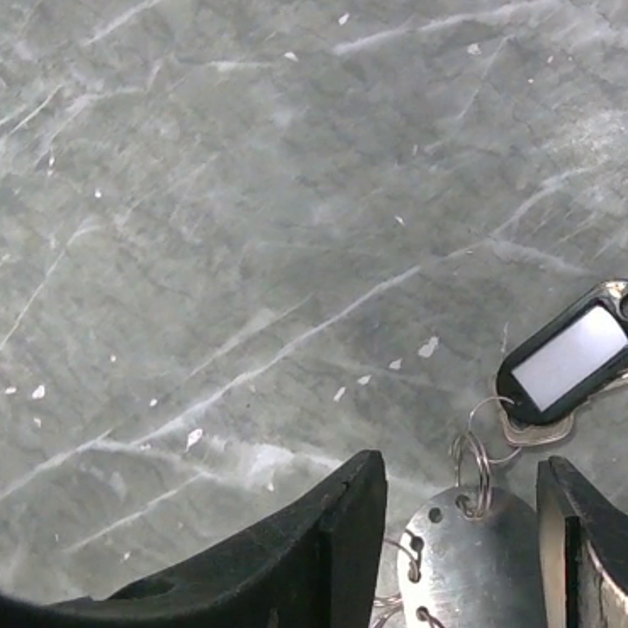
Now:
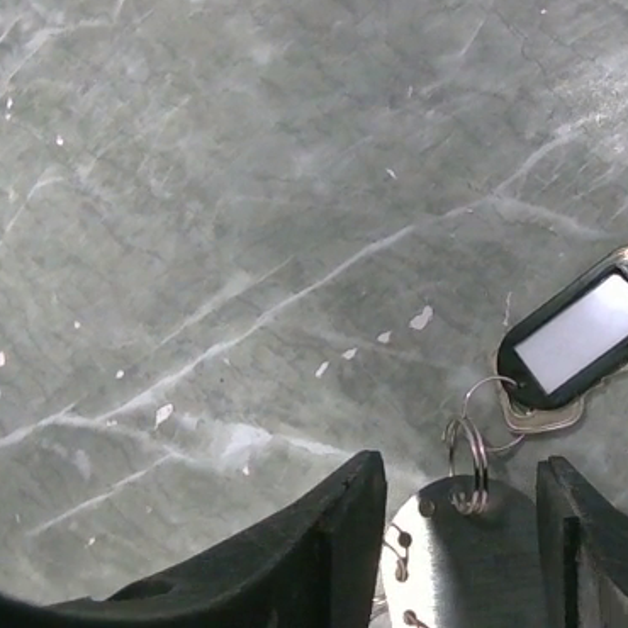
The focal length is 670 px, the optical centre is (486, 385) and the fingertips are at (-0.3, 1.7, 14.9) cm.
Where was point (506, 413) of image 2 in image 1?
[505, 429]
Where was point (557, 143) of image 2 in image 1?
[545, 193]
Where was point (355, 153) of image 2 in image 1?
[368, 203]
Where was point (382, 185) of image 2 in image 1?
[392, 231]
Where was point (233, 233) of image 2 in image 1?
[257, 274]
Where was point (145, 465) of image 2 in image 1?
[177, 485]
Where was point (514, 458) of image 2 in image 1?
[514, 468]
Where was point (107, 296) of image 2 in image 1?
[142, 332]
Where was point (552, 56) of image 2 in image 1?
[539, 119]
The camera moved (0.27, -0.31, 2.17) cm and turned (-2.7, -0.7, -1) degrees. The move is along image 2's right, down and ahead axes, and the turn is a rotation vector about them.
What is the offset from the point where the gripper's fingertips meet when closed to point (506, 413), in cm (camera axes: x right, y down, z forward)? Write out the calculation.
Same point in image 1: (505, 429)
Lens distortion: small
Corrected for the turn = (505, 429) rotated by (2.7, 0.7, 1) degrees = (513, 398)
Shift in y = 398 − 413 = -15 px
Pixels from centre = 398 − 385 = 13 px
Depth = (focal length × move down − pixels from centre × move ahead) ÷ shift = (670 × (-0.31) − 13 × 2.17) ÷ (-15) = (-207.7 − 28.21) ÷ (-15) = -235.91 ÷ (-15) = 15.7 cm
Right of the camera = (x − centre x) × depth ÷ focal length = (506 − 486) × 15.7 ÷ 670 = 0.5 cm
Down from the camera = (y − centre y) × depth ÷ focal length = (413 − 385) × 15.7 ÷ 670 = 0.7 cm
Offset = (right, down, depth) − fingertips = (0.5, 0.7, 15.7) − (-0.3, 1.7, 14.9) = (0.8, -1.0, 0.8) cm
Would the fingertips close on that exact spot? maybe
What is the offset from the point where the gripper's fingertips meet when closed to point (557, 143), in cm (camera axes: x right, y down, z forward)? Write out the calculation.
Same point in image 1: (545, 193)
Lens distortion: small, but the point shifts too little to triangulate reliably
Estimated depth ≈ 16.1 cm
Right of the camera = (x − centre x) × depth ÷ focal length = (557 − 486) × 16.1 ÷ 670 = 1.7 cm
Down from the camera = (y − centre y) × depth ÷ focal length = (143 − 385) × 16.1 ÷ 670 = -5.8 cm
Offset = (right, down, depth) − fingertips = (1.7, -5.8, 16.1) − (-0.3, 1.7, 14.9) = (2.0, -7.5, 1.2) cm
Would the fingertips close on that exact spot? no
